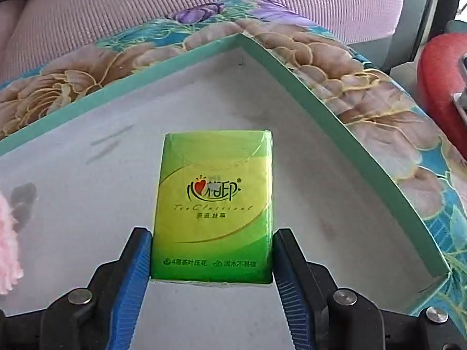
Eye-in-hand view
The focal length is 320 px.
Measure the width of the green tissue pack at (213, 201) from the image. Measure in mm. Number only.
Answer: 44
depth from camera for the green tissue pack at (213, 201)
Measure in mm. Number only.
Answer: 120
